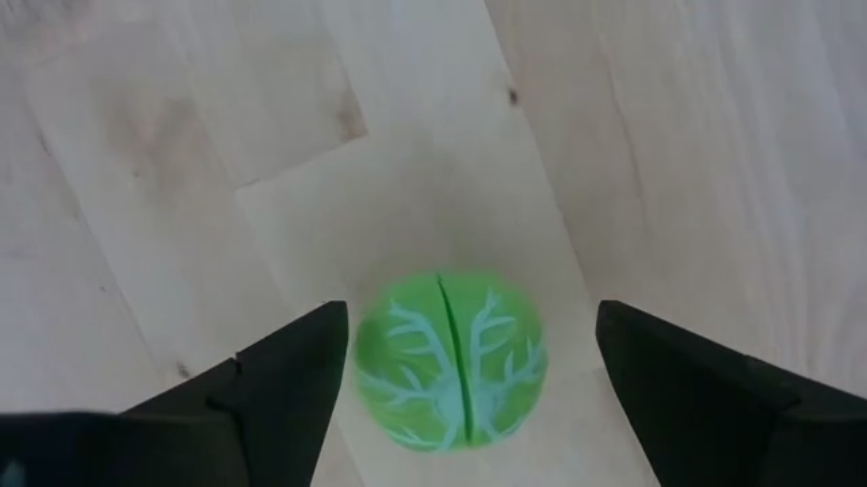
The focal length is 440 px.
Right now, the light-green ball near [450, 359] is 1.3 cm from the gripper tips.
